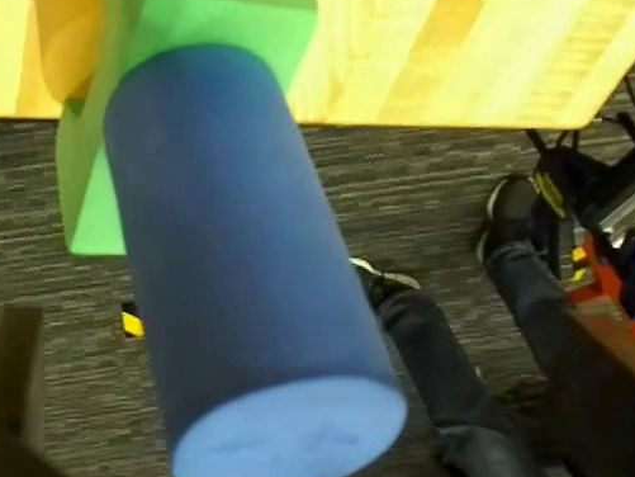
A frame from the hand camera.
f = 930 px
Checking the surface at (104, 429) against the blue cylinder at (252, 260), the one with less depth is the blue cylinder at (252, 260).
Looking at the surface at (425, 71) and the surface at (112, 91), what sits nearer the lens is the surface at (112, 91).
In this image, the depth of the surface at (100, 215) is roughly 21.2 centimeters.
